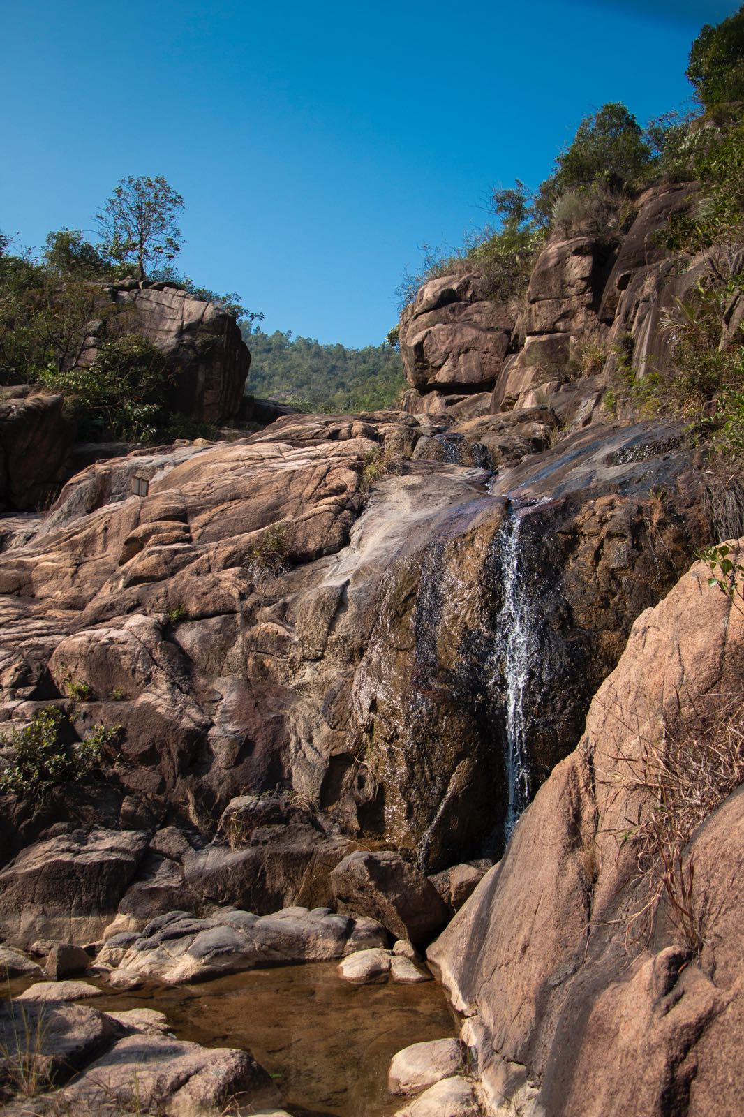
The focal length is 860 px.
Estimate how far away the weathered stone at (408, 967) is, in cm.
693.4
